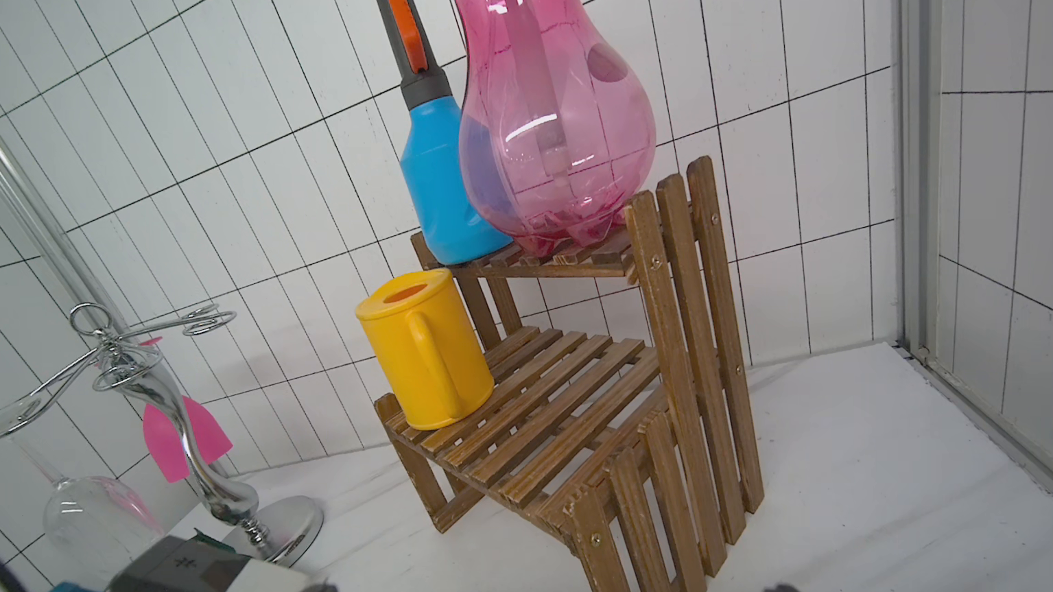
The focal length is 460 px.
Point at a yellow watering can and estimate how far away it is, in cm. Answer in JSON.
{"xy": [411, 315], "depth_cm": 38.8}
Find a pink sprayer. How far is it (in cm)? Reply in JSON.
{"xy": [557, 129], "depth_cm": 29.3}
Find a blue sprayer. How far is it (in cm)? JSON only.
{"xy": [461, 235], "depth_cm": 41.3}
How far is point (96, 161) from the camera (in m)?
0.69
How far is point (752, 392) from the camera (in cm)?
58.4
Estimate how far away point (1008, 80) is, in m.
0.40
